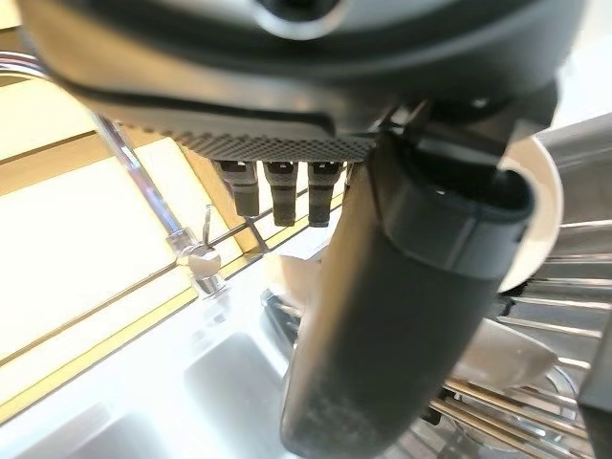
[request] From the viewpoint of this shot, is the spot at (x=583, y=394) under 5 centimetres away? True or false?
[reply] False.
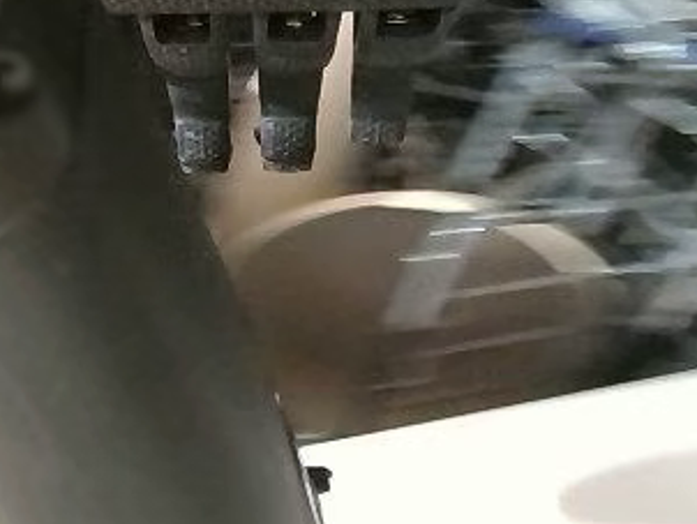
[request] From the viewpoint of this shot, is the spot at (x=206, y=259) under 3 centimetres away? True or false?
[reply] False.
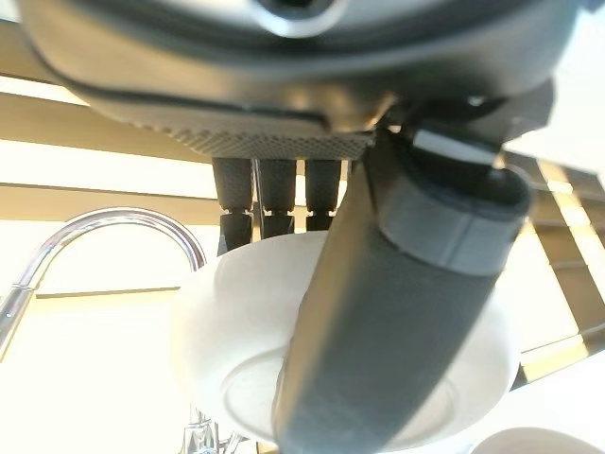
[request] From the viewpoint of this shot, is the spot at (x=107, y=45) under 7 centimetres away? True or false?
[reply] True.
